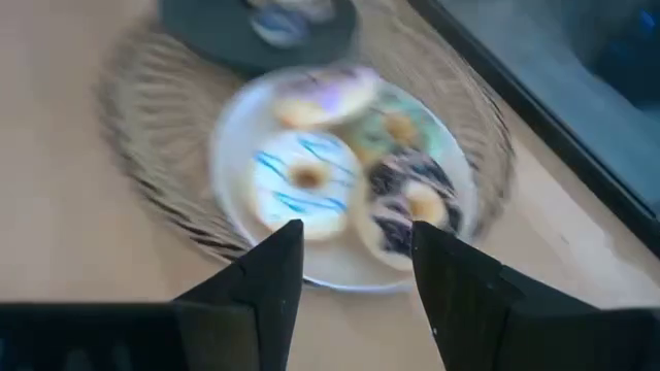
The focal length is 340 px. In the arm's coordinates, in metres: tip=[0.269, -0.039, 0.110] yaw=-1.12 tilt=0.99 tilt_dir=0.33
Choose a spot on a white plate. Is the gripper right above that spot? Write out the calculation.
White plate: pixel (342, 267)
Spot straight below the gripper: (310, 328)
Error right in the image ≈ 0.015 m
Error up in the image ≈ 0.029 m
Image right, in the arm's axes = (cos(yaw), sin(yaw)) = (cos(-1.12), sin(-1.12)) = (0.436, -0.900)
Image up, in the arm's axes = (-sin(yaw), cos(yaw)) = (0.900, 0.436)
Move = error right * image right + error up * image up = 0.015 * (0.436, -0.900) + 0.029 * (0.900, 0.436) = (0.033, -0.001) m
Target = tip + move = (0.269, -0.039) + (0.033, -0.001) = (0.302, -0.040) m
Length of the move = sqrt(0.033^2 + (-0.001)^2) = 0.033 m
Lined up (within 0.02 m)? 0.033 >= 0.02, so no
